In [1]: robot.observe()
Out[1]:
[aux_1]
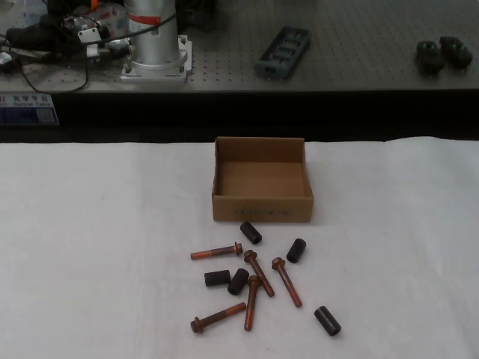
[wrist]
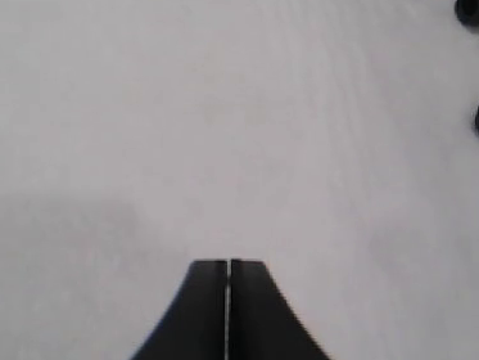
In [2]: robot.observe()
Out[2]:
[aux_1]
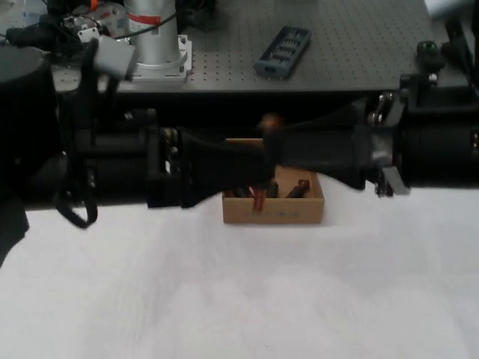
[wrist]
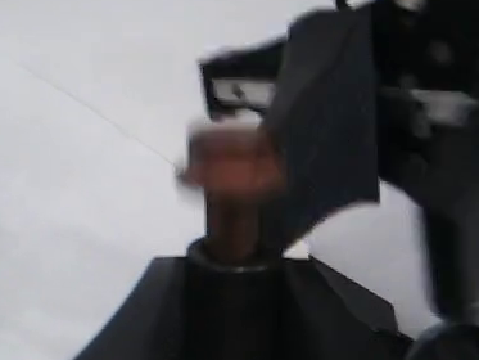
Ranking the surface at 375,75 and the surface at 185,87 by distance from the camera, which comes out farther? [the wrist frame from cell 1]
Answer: The surface at 375,75, I'd say.
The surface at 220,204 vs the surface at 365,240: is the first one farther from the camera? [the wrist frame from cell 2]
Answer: Nope
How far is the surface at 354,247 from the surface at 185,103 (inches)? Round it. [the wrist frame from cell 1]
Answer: 3 inches
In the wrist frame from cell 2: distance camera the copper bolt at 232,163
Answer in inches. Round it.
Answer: About 4 inches.
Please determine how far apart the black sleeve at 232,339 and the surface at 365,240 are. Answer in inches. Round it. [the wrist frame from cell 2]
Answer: That's roughly 27 inches.
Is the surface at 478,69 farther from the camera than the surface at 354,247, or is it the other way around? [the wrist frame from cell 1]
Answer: The surface at 478,69 is deeper.
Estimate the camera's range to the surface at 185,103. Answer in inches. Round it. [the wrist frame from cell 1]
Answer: About 9 inches.
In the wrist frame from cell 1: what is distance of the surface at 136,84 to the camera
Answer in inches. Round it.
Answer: 9 inches from the camera.
